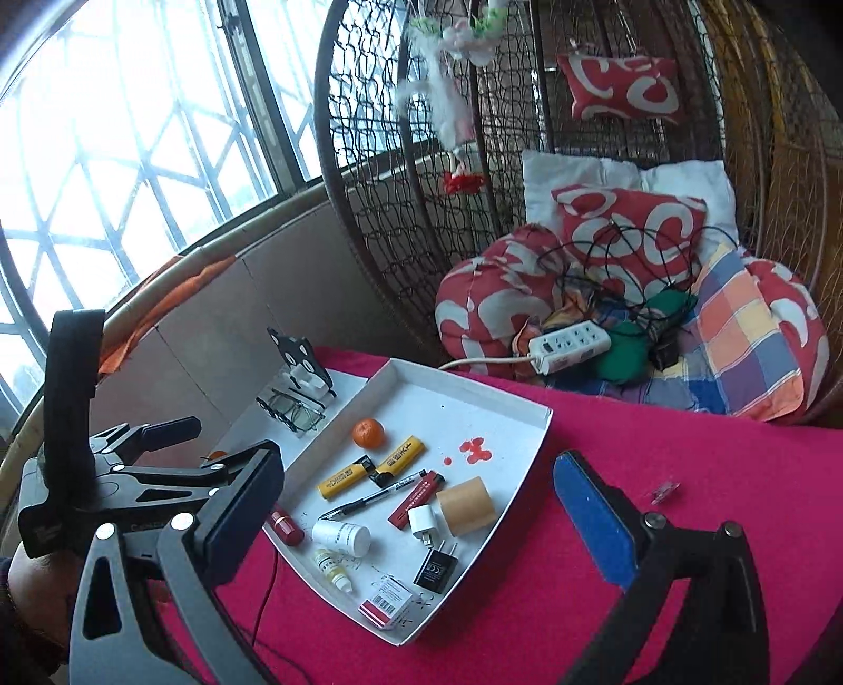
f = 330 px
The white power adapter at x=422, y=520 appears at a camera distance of 0.307 metres.
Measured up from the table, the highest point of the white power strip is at 0.033 metres.
